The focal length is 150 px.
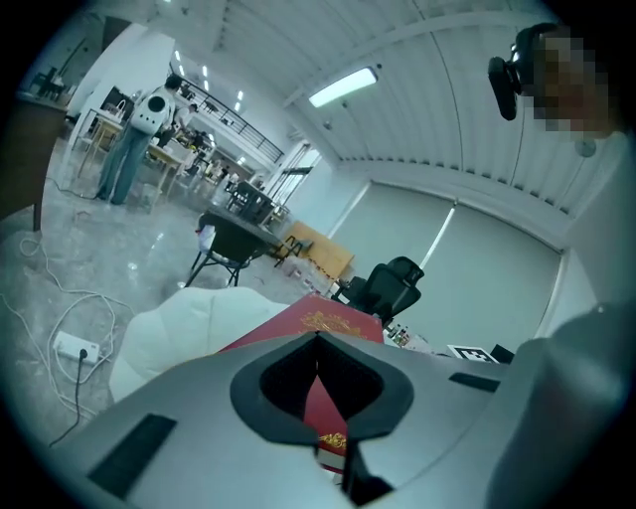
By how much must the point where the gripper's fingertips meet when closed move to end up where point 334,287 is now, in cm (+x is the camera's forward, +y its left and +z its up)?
(203.2, -25.0, -41.5)

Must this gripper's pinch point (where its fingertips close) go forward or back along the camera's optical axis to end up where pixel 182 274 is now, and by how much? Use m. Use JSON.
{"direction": "forward", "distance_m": 0.921}

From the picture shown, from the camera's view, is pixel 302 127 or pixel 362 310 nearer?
pixel 362 310

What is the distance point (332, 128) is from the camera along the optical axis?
254.0cm

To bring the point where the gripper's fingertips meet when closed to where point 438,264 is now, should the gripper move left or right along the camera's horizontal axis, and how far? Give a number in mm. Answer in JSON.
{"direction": "right", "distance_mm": 1603}

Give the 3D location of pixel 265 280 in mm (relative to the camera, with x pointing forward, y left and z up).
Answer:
(2008, 700, -351)

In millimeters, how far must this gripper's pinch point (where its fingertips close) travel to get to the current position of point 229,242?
924

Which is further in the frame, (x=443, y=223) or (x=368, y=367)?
(x=443, y=223)

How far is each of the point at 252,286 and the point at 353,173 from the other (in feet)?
10.113

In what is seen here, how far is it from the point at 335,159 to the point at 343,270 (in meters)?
2.917

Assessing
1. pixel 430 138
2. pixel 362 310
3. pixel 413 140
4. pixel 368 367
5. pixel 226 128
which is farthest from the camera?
pixel 226 128

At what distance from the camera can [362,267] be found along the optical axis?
2351 millimetres

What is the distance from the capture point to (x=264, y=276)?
210.5 centimetres

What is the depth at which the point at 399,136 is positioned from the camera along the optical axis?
1794 millimetres

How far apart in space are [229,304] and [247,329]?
12.8cm

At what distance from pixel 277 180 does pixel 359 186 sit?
2848mm

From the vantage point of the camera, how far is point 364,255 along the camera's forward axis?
94.86 inches

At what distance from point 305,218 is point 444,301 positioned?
3204 mm

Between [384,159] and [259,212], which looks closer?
[384,159]

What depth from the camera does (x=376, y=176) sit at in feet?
8.792

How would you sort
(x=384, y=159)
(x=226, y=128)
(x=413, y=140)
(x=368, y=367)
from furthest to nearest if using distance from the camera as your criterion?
(x=226, y=128)
(x=384, y=159)
(x=413, y=140)
(x=368, y=367)

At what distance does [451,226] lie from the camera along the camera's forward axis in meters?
1.682

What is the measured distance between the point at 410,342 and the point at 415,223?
1.684m

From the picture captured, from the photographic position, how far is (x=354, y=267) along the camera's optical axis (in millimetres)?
2439

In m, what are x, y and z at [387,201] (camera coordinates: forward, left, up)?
(2.509, -1.282, 0.988)

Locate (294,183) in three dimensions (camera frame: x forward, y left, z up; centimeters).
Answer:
(447.3, 69.2, 228.5)

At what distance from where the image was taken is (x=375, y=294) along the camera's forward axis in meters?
1.138
